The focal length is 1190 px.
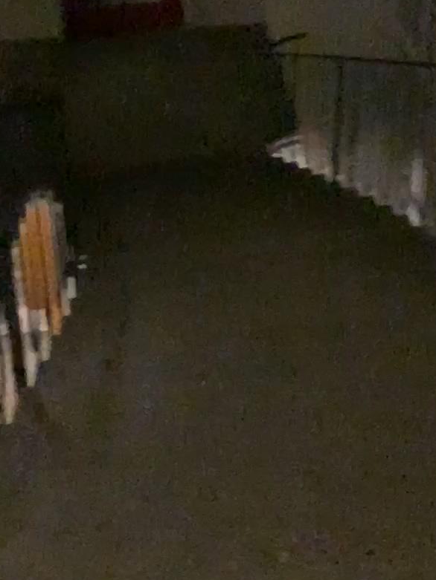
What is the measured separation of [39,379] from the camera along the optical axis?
10.7 ft

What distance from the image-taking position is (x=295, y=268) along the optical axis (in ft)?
15.4

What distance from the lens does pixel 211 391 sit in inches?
120

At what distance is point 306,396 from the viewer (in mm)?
2979

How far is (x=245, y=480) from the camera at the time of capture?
2.41m

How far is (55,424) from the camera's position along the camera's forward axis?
285cm
